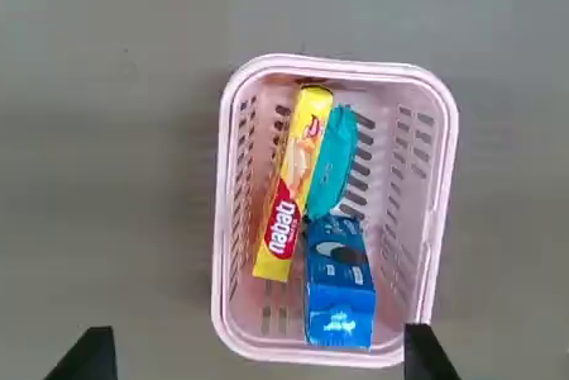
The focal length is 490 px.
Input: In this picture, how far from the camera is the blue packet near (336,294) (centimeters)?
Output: roughly 41.2 cm
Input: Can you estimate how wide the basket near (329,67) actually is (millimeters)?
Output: roughly 200 mm
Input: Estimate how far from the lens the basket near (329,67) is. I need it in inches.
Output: roughly 15.7 in
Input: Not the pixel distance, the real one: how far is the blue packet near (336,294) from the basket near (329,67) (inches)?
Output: roughly 7.4 in
